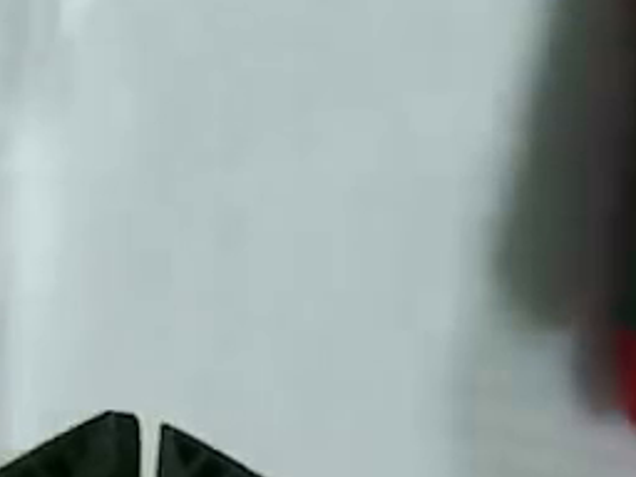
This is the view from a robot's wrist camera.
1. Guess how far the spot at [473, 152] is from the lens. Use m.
0.236 m
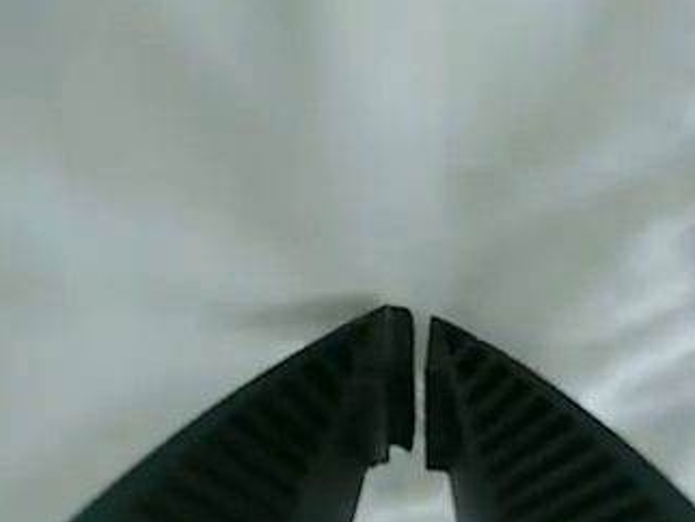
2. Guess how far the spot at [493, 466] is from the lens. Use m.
0.101 m
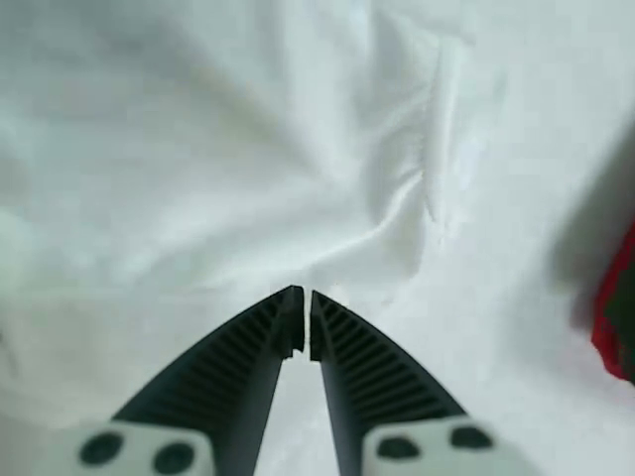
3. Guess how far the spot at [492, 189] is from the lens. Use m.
0.174 m
